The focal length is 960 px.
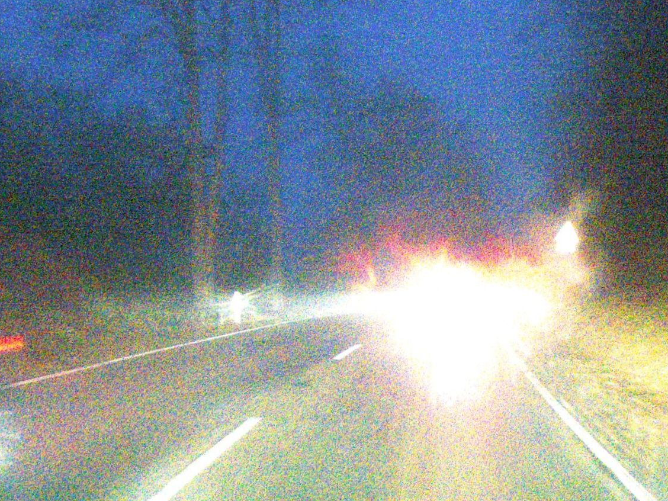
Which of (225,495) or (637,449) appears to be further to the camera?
(637,449)

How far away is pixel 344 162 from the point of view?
6753 cm

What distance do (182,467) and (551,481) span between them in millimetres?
2867

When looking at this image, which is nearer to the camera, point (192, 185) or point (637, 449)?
point (637, 449)

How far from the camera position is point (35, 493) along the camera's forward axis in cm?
694

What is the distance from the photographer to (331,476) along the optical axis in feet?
24.2

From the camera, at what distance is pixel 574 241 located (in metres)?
33.8

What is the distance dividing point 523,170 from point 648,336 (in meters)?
19.2

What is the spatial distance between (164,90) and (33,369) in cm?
3446

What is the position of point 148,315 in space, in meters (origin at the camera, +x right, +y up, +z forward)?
(-6.68, -2.26, 35.57)

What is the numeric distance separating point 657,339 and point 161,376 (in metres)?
7.72

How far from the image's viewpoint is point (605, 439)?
8.83m

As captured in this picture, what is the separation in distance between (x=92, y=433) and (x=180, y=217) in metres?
33.6

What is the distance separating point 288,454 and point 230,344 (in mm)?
19843

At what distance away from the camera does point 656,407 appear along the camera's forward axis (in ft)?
33.3

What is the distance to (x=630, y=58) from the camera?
2296 centimetres

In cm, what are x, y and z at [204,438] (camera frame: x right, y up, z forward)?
(-116, -161, 871)

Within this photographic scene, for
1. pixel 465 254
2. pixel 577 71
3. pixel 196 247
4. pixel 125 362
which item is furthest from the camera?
pixel 196 247

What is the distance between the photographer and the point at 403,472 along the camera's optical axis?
7608mm

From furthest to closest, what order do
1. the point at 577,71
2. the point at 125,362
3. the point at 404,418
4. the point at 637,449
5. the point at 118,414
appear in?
the point at 577,71 → the point at 125,362 → the point at 404,418 → the point at 118,414 → the point at 637,449

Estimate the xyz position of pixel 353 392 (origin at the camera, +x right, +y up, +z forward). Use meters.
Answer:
(0.25, -1.80, 12.70)

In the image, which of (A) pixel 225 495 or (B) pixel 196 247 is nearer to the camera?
(A) pixel 225 495

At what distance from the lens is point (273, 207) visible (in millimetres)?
49482
